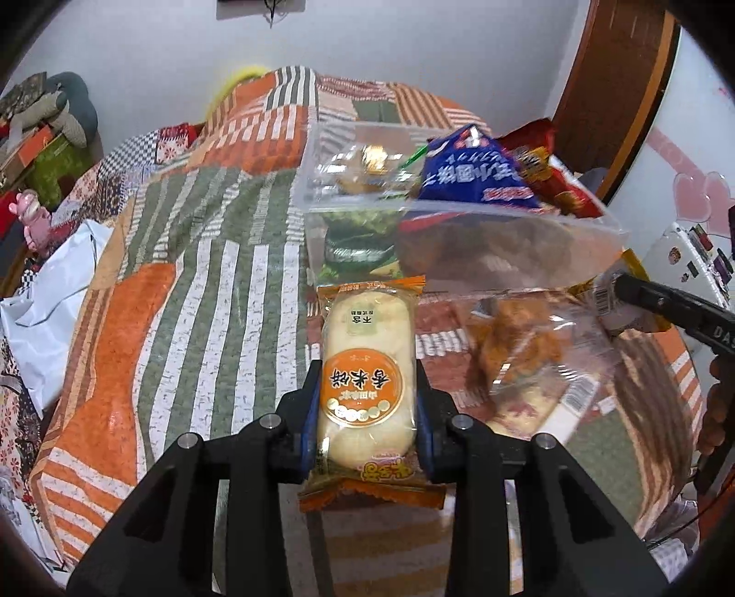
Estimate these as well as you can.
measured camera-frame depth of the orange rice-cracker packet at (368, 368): 100 millimeters
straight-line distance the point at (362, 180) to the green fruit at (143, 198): not in this picture
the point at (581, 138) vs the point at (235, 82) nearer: the point at (235, 82)
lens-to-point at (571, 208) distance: 183 millimeters
